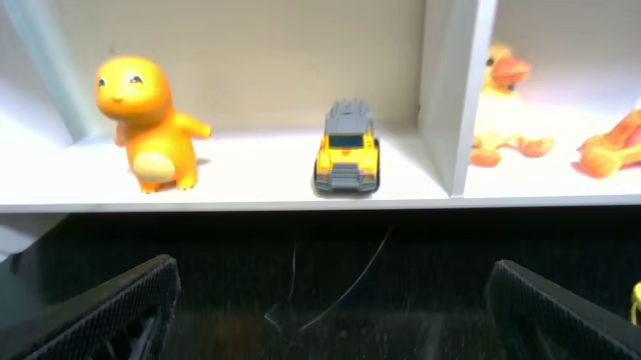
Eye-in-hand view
Checking: how far is the point at column 234, row 71 from my camera right now? Report lengths in centimetres.
45.5
At what distance from the camera does the point at column 422, row 341 appear? Report lengths in centimetres.
27.9
Does the point at column 147, row 137 lie farther from the camera than the point at column 609, row 118? Reply YES or NO.
NO.
